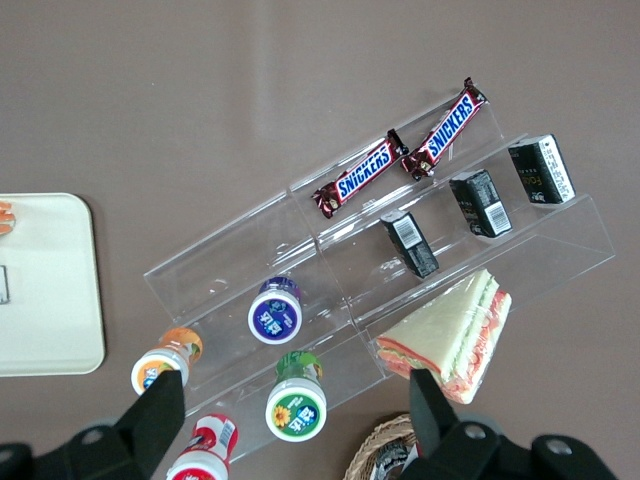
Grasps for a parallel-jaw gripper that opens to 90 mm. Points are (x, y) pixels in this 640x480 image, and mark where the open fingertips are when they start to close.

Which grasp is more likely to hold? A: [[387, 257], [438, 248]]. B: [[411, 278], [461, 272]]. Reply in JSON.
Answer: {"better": "A", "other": "slips"}

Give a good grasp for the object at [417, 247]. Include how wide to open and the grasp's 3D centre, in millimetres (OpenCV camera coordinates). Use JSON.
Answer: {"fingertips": [[387, 252], [426, 230]], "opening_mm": 51, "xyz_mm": [96, 1, 446]}

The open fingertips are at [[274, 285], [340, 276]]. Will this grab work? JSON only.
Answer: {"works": false, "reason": "finger_hits_object"}

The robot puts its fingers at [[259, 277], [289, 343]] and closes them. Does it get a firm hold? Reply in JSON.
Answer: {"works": false, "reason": "blocked"}

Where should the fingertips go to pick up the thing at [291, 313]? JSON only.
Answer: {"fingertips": [[237, 313], [318, 313]]}

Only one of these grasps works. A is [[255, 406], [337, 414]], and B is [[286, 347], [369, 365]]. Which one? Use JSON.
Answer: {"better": "A", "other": "misses"}

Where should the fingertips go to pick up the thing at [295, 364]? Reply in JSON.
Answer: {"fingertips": [[259, 393], [335, 398]]}

